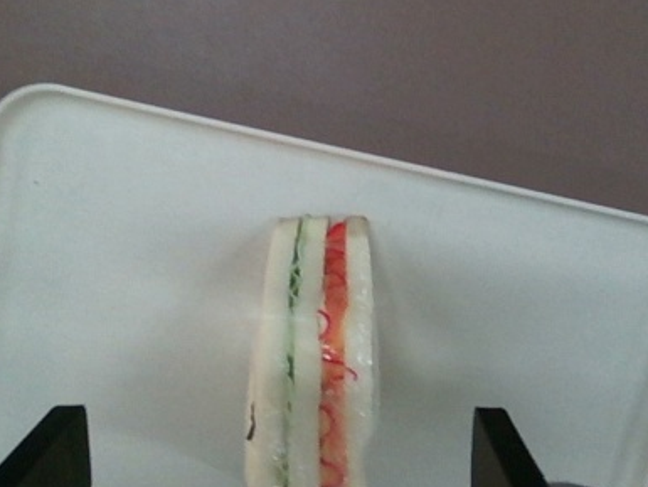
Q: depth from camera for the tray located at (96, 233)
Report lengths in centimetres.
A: roughly 33.8 centimetres
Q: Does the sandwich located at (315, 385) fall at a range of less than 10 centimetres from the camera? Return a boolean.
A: false
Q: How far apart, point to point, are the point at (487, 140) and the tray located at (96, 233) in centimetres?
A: roughly 20.7 centimetres
